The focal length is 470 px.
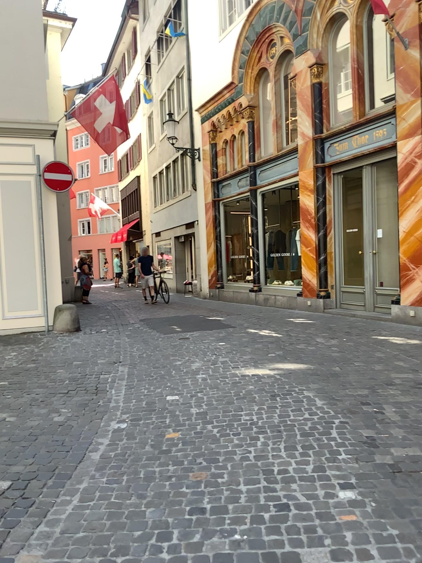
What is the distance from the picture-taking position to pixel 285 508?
2.38m

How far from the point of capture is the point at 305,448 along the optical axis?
3064 mm

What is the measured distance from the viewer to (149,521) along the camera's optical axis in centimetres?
234

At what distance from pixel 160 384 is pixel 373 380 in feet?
6.83

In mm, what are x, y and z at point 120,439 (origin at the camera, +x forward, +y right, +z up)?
(3402, -662, -1163)

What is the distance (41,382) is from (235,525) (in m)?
3.29

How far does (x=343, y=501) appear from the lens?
95.3 inches

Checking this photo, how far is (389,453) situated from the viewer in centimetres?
295

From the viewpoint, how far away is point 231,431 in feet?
11.3

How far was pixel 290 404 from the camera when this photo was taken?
393 centimetres

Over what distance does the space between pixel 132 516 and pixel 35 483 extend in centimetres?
78

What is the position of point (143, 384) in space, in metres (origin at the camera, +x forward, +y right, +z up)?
(4.73, -0.70, -1.06)

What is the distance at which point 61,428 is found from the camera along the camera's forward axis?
12.0ft

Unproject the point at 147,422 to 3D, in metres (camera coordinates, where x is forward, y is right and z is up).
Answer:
(3.72, -0.51, -1.13)

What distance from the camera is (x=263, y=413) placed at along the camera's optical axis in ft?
12.4
